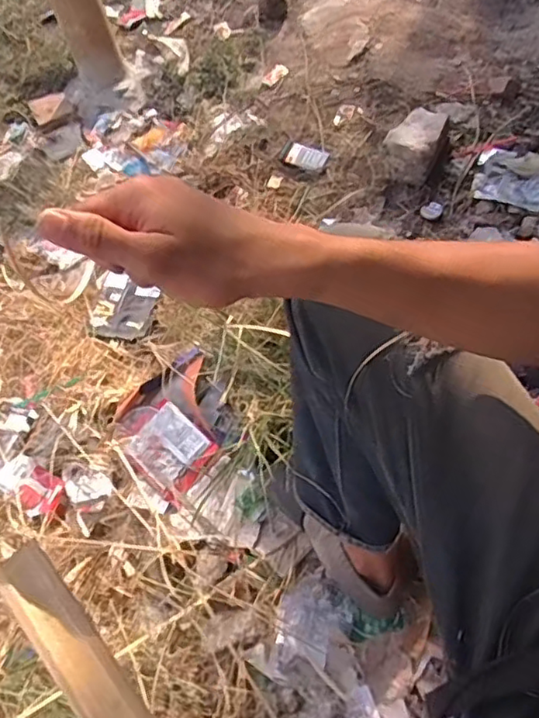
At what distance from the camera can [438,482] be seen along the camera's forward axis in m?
0.471

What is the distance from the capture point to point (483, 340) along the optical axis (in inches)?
15.59

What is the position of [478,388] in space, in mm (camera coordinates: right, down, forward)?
(160, 22, 462)

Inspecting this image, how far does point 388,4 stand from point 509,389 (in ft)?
4.384

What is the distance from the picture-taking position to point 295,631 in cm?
81.9

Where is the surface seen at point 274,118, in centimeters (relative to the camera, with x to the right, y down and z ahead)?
(1.3, -53.7, 133.7)

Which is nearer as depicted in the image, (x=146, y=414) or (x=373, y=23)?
(x=146, y=414)

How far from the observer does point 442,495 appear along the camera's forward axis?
47.3 cm

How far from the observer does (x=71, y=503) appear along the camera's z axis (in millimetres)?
899

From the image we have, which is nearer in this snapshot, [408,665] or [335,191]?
[408,665]

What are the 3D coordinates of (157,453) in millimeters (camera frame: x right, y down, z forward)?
(-176, 147, 966)

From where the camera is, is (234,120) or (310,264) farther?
(234,120)

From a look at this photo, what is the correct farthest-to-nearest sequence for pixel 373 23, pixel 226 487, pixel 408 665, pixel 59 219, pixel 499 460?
pixel 373 23, pixel 226 487, pixel 408 665, pixel 499 460, pixel 59 219

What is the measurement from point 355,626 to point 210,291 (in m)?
0.641

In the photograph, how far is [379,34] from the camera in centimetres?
141.8

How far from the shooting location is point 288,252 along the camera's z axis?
342 mm

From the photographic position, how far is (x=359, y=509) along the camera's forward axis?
674 millimetres

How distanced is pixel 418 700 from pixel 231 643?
0.244 m

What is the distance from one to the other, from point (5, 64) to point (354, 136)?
36.26 inches

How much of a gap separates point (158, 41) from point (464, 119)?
76.4 centimetres

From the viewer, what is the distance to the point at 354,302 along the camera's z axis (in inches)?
14.80

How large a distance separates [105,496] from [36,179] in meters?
0.783

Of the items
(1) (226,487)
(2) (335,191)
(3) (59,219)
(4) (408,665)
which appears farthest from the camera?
(2) (335,191)
